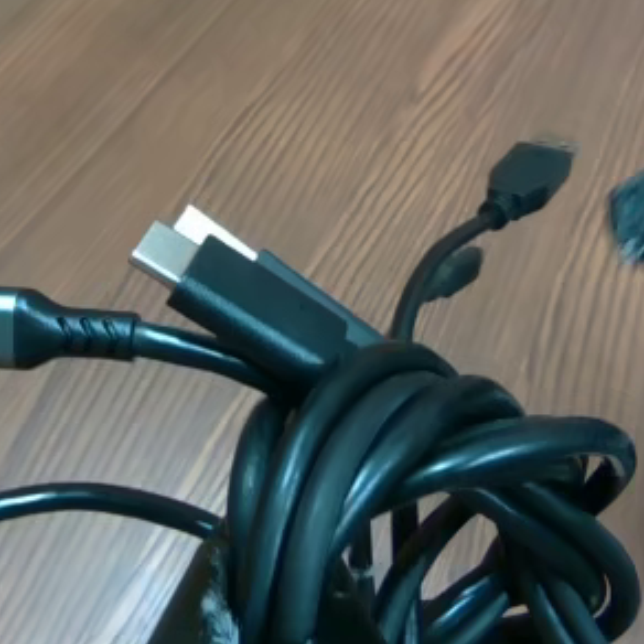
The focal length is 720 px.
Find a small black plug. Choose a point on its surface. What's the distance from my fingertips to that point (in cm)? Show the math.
Where the fingertips would meet: pixel (277, 581), depth ≈ 9.5 cm
Small black plug: pixel (530, 173), depth ≈ 18.2 cm
Forward = object depth − fingertip depth = 18.2 − 9.5 = 8.7 cm
Right of the fingertips ≈ 6.3 cm
Down from the fingertips ≈ -7.3 cm
Distance = √(forward² + right² + down²) = √(8.7² + 6.3² + (-7.3)²) = 13.0 cm
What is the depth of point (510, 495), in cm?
10.4
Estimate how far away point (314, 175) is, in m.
0.571
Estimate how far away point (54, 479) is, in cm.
43.7
